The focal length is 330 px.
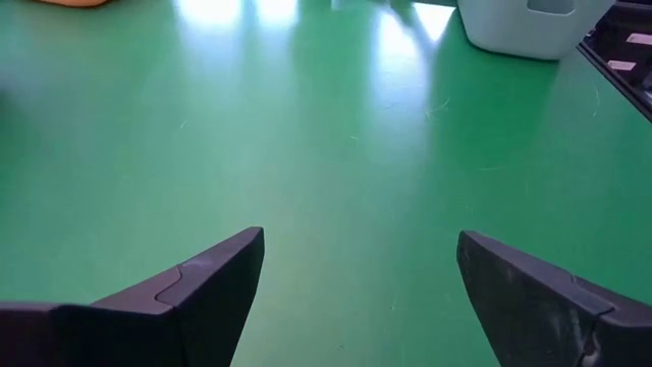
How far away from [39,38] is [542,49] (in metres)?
0.523

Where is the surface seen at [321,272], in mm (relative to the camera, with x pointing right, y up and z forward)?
(-4, -46, 178)

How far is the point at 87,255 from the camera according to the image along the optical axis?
0.172 m

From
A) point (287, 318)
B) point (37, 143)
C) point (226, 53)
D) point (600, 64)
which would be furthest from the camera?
point (600, 64)

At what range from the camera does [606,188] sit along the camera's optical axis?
0.243 meters

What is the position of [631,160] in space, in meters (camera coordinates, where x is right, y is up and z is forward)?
(0.249, 0.022, 0.269)

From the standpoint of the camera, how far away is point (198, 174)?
0.217 metres

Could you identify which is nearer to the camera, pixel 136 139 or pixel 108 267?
pixel 108 267

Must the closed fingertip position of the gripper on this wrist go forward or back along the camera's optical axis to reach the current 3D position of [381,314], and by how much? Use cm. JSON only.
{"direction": "forward", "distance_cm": 5.5}

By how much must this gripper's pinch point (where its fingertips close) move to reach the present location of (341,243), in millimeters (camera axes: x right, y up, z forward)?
(-3, -13, 82)

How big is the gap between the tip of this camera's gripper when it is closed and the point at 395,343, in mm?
75

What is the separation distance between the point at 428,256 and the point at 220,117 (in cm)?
18.5

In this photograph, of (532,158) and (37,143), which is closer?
(37,143)

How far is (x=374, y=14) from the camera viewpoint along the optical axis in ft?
1.414

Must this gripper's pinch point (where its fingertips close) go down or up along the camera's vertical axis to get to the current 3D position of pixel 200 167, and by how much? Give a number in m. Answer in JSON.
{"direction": "up", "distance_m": 0.032}

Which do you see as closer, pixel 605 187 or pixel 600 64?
pixel 605 187

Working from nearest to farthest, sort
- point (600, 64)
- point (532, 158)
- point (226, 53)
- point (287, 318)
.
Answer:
1. point (287, 318)
2. point (532, 158)
3. point (226, 53)
4. point (600, 64)

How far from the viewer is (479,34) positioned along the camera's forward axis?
379 millimetres

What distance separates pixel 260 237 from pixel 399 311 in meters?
0.096

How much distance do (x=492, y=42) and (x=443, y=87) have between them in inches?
4.46

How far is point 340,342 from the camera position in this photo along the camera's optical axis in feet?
0.507

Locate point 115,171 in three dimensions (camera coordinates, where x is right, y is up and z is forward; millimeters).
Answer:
(-139, 10, 213)

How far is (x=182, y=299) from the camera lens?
0.204 feet

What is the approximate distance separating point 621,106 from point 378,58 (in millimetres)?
249

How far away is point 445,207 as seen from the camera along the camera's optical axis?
0.216m

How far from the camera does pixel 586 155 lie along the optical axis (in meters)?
0.268

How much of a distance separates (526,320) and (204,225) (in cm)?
16.6
